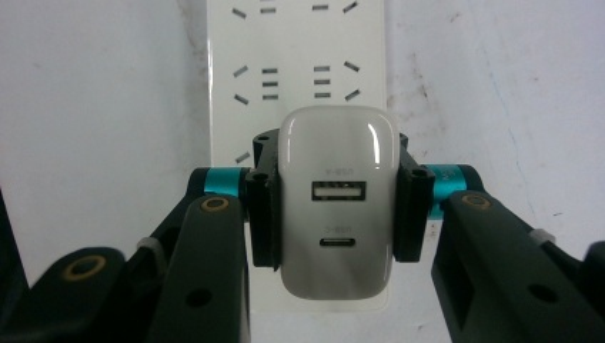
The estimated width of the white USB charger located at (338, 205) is 3 centimetres.
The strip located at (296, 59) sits 15 centimetres from the camera.
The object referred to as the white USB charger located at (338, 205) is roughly 6 centimetres long.
